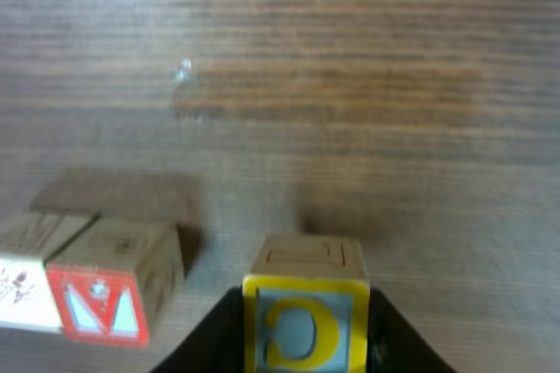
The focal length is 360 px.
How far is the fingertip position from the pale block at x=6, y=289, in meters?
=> Approx. 0.096 m
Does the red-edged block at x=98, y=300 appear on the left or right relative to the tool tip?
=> Left
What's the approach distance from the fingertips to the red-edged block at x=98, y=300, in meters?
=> Approx. 0.011 m
